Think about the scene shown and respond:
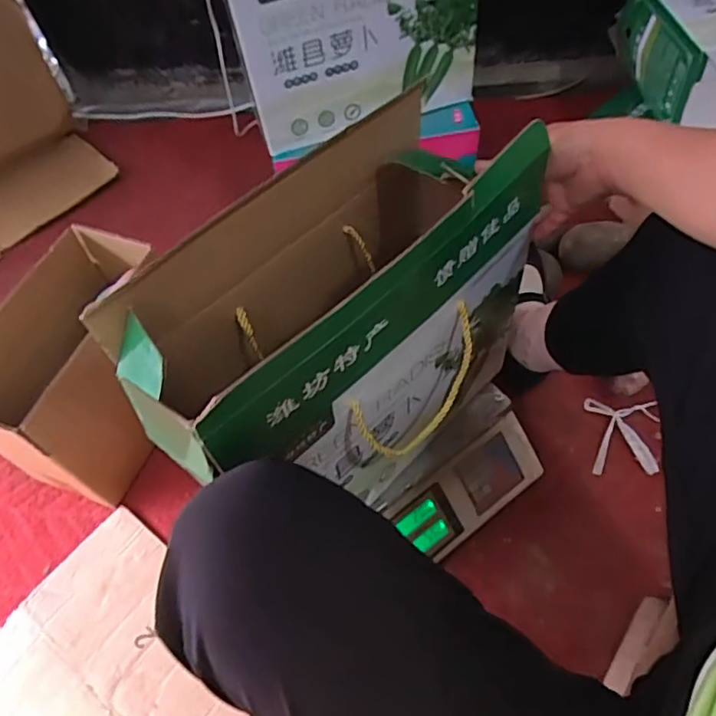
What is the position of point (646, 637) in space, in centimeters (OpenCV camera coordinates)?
(30.9, 30.0, 62.7)

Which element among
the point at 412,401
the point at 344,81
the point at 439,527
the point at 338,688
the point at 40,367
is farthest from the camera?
the point at 344,81

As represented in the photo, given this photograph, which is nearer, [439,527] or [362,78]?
[439,527]

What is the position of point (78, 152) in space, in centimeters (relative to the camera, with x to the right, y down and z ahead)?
(-56.6, -41.7, 118.4)

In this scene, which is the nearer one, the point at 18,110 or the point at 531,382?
the point at 531,382

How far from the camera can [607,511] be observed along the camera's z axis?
2.399ft

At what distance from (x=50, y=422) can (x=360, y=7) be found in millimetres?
686

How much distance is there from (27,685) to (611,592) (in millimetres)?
672

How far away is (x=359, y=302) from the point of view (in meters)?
0.375

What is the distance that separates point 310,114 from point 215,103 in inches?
14.55

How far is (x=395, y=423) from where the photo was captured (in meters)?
0.568

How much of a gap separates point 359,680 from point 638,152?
375 millimetres

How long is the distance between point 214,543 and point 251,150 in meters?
0.860

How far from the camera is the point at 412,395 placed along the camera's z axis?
54.4 cm

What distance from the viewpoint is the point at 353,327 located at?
389 millimetres

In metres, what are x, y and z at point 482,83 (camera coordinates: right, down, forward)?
(0.256, -0.564, 1.200)

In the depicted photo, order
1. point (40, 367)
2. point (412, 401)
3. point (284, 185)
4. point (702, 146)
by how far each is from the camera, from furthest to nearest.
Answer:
1. point (40, 367)
2. point (412, 401)
3. point (284, 185)
4. point (702, 146)

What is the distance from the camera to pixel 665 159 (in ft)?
1.278

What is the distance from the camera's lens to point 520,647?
0.365 m

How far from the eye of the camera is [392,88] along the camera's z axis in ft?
3.044

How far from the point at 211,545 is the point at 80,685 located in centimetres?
50.9

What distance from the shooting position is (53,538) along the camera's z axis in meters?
0.765

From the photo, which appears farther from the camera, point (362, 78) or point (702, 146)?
point (362, 78)
